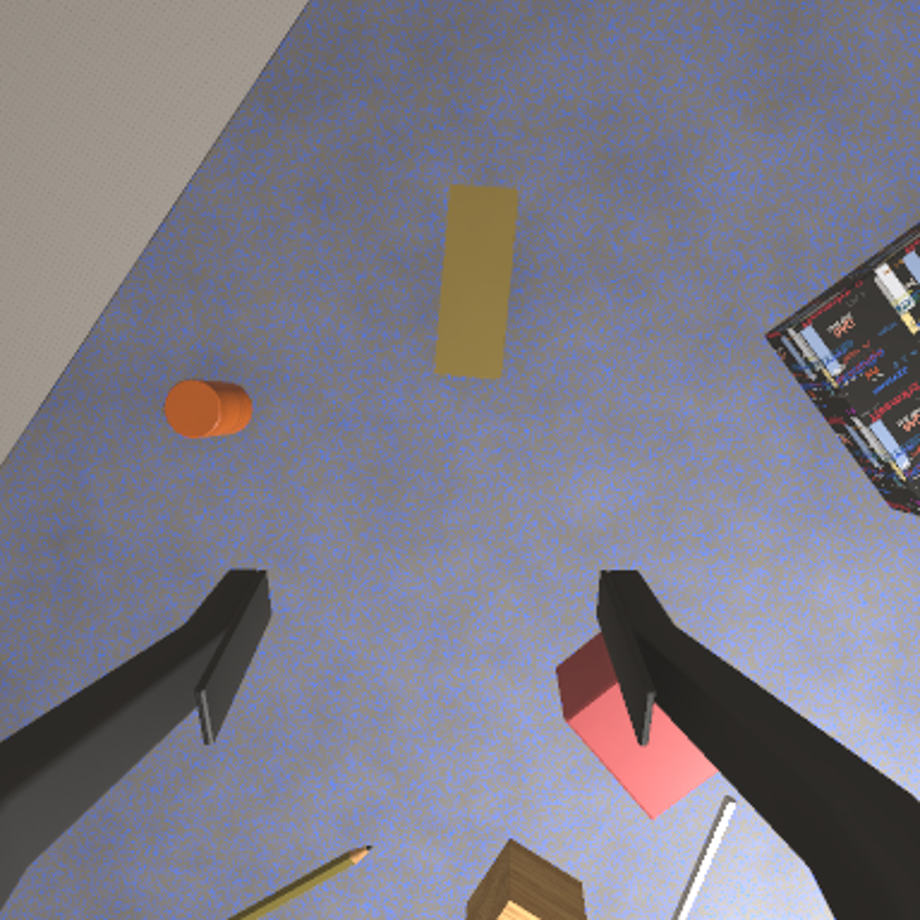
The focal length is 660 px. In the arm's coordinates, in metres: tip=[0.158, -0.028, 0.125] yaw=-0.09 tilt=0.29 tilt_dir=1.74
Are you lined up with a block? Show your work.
Block: pixel (475, 281)
Where the gripper would land: (481, 474)
Error right in the picture ≈ -0.002 m
Error up in the picture ≈ 0.095 m
Picture right, in the arm's axes = (cos(yaw), sin(yaw)) = (cos(-0.09), sin(-0.09)) = (0.996, -0.090)
Picture up, in the arm's axes = (-sin(yaw), cos(yaw)) = (0.090, 0.996)
Move = error right · picture right + error up · picture up = -0.002 · (0.996, -0.090) + 0.095 · (0.090, 0.996) = (0.007, 0.095) m
New position = tip + move = (0.158, -0.028) + (0.007, 0.095) = (0.165, 0.067) m
Distance to move = √(0.007² + 0.095²) = 0.095 m
Lined up (within 0.02 m)? 0.095 ≥ 0.02, so no
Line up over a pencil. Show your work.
Pencil: pixel (303, 885)
Where the gripper would land: (481, 474)
Error right in the picture ≈ -0.098 m
Error up in the picture ≈ -0.231 m
Picture right, in the arm's axes = (cos(yaw), sin(yaw)) = (cos(-0.09), sin(-0.09)) = (0.996, -0.090)
Picture up, in the arm's axes = (-sin(yaw), cos(yaw)) = (0.090, 0.996)
Move = error right · picture right + error up · picture up = -0.098 · (0.996, -0.090) + (-0.231) · (0.090, 0.996) = (-0.118, -0.221) m
New position = tip + move = (0.158, -0.028) + (-0.118, -0.221) = (0.040, -0.249) m
Distance to move = √((-0.118)² + (-0.221)²) = 0.251 m
Lined up before moving (within 0.02 m)? 0.251 ≥ 0.02, so no
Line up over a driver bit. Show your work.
Driver bit: pixel (705, 858)
Where the gripper would land: (481, 474)
Error right in the picture ≈ 0.121 m
Error up in the picture ≈ -0.204 m
Picture right, in the arm's axes = (cos(yaw), sin(yaw)) = (cos(-0.09), sin(-0.09)) = (0.996, -0.090)
Picture up, in the arm's axes = (-sin(yaw), cos(yaw)) = (0.090, 0.996)
Move = error right · picture right + error up · picture up = 0.121 · (0.996, -0.090) + (-0.204) · (0.090, 0.996) = (0.102, -0.214) m
New position = tip + move = (0.158, -0.028) + (0.102, -0.214) = (0.260, -0.242) m
Distance to move = √(0.102² + (-0.214)²) = 0.237 m
Lined up before moving (within 0.02 m)? 0.237 ≥ 0.02, so no
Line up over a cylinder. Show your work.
Cylinder: pixel (207, 408)
Where the gripper would land: (481, 474)
Error right in the picture ≈ -0.129 m
Error up in the picture ≈ 0.035 m
Picture right, in the arm's axes = (cos(yaw), sin(yaw)) = (cos(-0.09), sin(-0.09)) = (0.996, -0.090)
Picture up, in the arm's axes = (-sin(yaw), cos(yaw)) = (0.090, 0.996)
Move = error right · picture right + error up · picture up = -0.129 · (0.996, -0.090) + 0.035 · (0.090, 0.996) = (-0.125, 0.046) m
New position = tip + move = (0.158, -0.028) + (-0.125, 0.046) = (0.033, 0.018) m
Distance to move = √((-0.125)² + 0.046²) = 0.133 m
Lined up before moving (within 0.02 m)? 0.133 ≥ 0.02, so no
